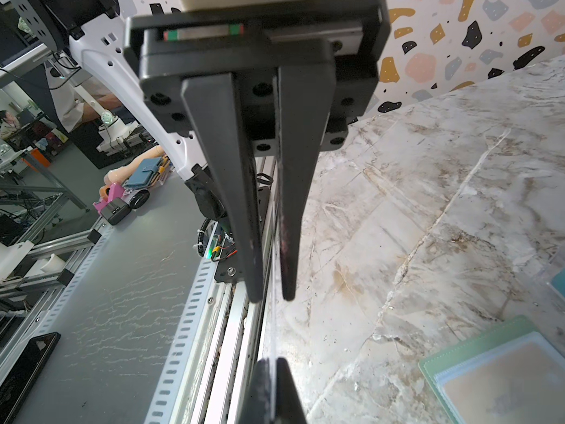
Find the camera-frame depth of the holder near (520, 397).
Roughly 8.6 inches
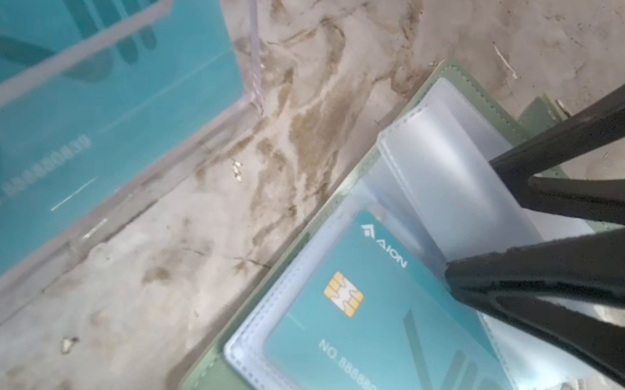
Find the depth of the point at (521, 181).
Roughly 5.3 inches
